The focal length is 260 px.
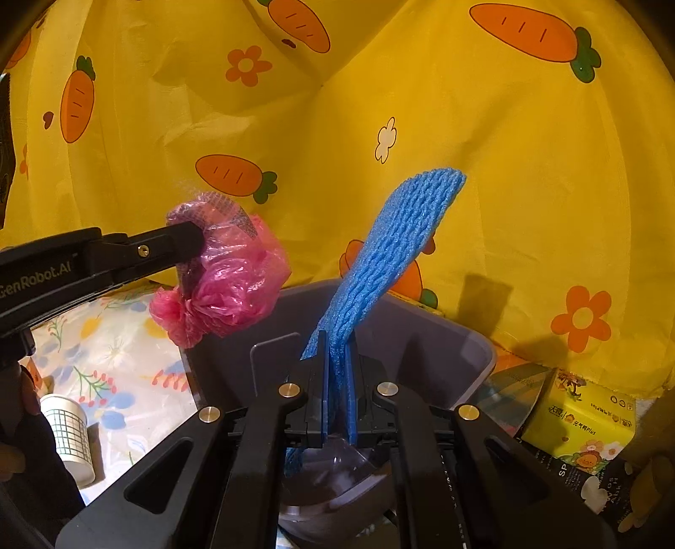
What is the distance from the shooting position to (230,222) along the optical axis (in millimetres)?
126

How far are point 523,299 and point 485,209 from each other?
0.392 feet

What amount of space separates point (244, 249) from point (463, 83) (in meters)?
0.308

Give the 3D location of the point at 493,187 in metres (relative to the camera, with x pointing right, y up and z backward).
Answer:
(0.186, 0.105, -0.252)

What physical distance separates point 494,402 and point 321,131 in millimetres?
520

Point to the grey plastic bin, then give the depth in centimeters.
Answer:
(464, 338), 22.6 centimeters

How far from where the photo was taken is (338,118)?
1.350 feet

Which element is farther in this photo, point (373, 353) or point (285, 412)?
point (373, 353)

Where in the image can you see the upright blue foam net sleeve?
(392, 245)

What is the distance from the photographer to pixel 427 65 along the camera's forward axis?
241 mm

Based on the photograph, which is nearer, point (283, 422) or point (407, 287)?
point (283, 422)

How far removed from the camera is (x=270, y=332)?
0.305 metres

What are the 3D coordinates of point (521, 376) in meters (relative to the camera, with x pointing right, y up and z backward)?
(0.222, -0.119, -0.235)

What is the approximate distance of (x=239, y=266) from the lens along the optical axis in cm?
12.5

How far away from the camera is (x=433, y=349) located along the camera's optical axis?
0.257 m

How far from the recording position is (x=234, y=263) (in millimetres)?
124

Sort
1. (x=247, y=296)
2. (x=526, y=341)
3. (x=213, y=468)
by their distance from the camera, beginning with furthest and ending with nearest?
1. (x=526, y=341)
2. (x=247, y=296)
3. (x=213, y=468)

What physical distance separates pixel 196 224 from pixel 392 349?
258 millimetres

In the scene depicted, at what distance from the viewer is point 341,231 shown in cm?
47.1
